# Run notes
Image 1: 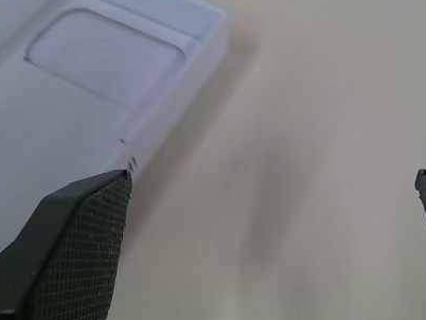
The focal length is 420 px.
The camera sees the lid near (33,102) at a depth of 21.8 cm.
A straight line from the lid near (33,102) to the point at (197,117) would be 8.5 cm long.
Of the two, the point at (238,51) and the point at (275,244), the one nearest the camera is the point at (275,244).
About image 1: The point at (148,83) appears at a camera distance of 22.2 cm.
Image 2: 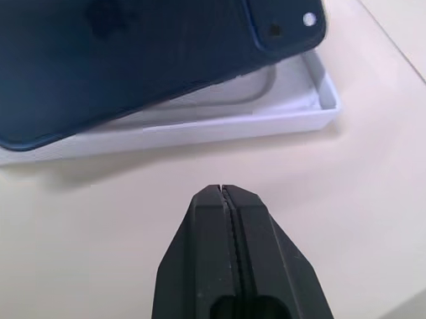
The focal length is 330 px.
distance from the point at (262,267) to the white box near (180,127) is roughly 12.6 cm
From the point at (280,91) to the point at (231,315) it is 19.3 cm.
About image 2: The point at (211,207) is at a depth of 7.6 cm.
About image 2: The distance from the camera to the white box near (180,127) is 18.0 cm.
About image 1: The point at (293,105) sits 21.2 cm from the camera.
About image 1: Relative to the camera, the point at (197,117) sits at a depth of 21.0 cm.
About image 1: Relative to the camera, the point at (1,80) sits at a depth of 22.5 cm.
